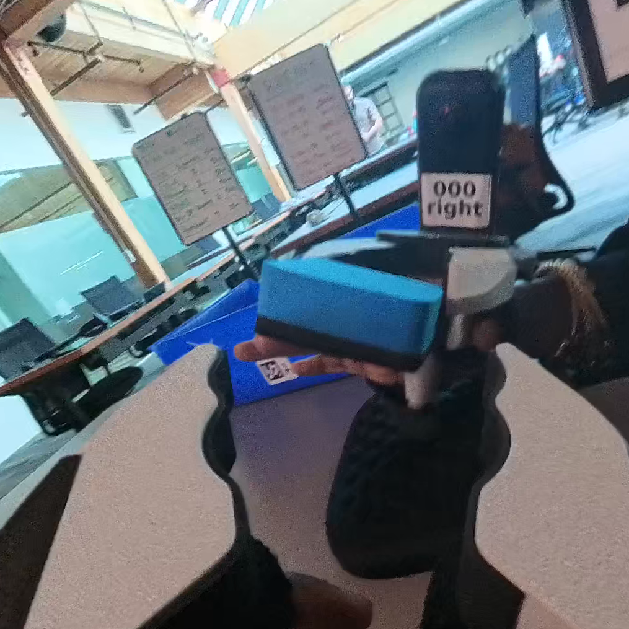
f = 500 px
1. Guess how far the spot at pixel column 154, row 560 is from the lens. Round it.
approximately 3in
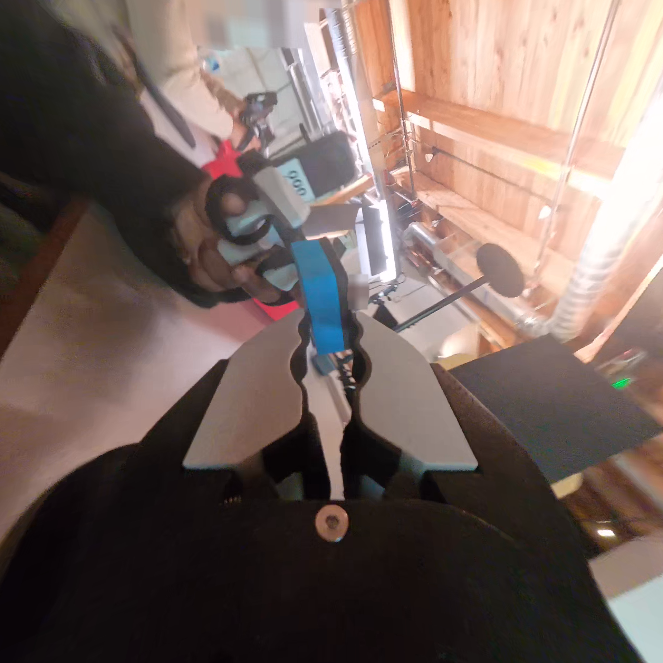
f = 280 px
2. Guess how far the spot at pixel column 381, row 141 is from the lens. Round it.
approximately 184in
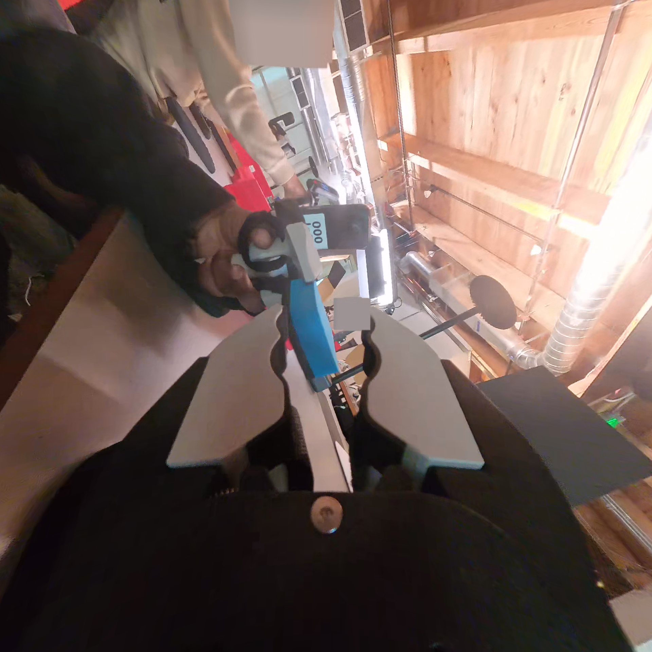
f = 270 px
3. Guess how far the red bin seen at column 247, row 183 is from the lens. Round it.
approximately 20in
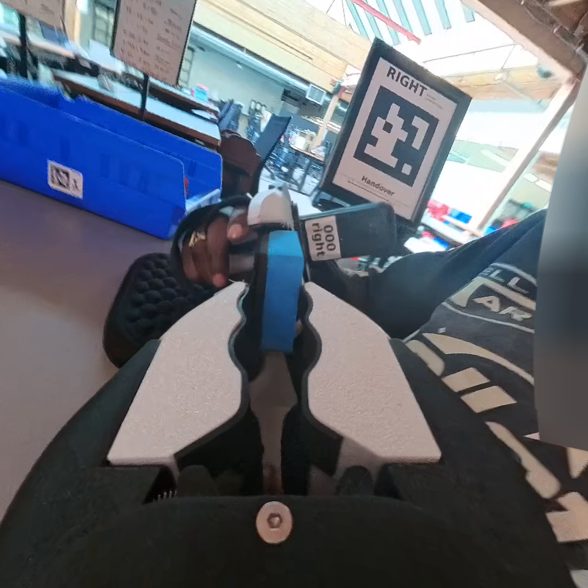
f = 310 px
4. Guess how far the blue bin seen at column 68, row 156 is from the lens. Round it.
approximately 14in
